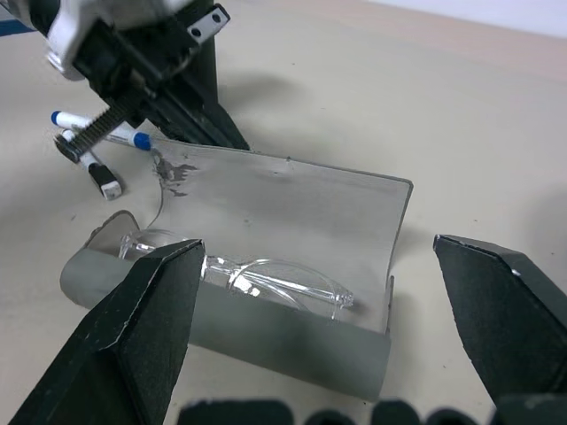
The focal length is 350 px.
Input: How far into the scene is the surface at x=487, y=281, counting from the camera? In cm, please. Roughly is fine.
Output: Depth: 8 cm.
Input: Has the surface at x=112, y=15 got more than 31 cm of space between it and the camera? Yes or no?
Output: No.
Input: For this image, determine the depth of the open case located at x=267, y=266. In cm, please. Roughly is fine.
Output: Looks like 19 cm.
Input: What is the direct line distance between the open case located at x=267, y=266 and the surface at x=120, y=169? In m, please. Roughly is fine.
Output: Somewhere around 0.15 m.
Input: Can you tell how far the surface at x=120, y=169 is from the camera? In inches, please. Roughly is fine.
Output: It's about 10 in away.
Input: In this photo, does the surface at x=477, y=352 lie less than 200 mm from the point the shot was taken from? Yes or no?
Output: Yes.
